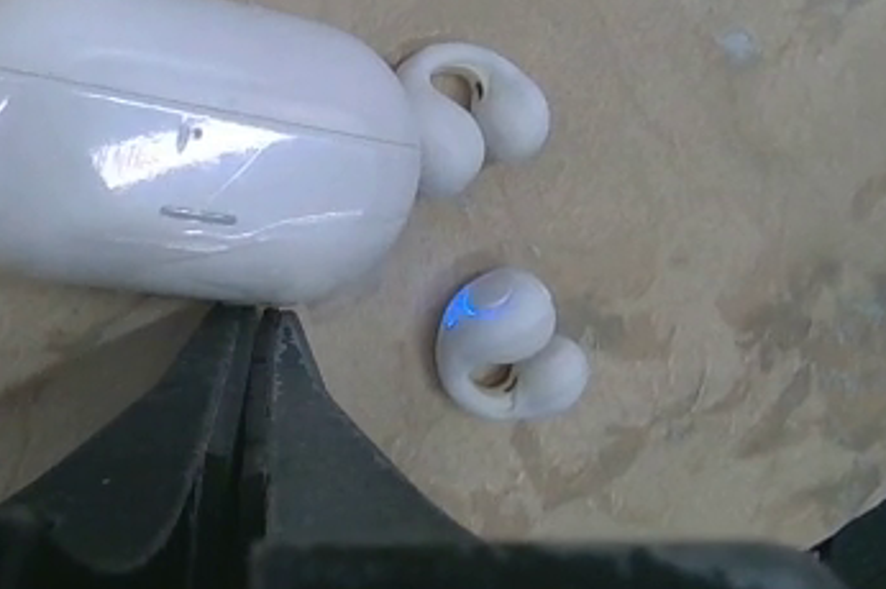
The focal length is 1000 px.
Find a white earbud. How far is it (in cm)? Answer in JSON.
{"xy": [508, 367], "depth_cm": 17.0}
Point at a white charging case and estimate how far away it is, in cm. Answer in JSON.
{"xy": [121, 131], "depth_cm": 11.8}
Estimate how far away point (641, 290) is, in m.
0.182
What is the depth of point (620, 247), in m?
0.179
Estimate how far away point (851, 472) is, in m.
0.210
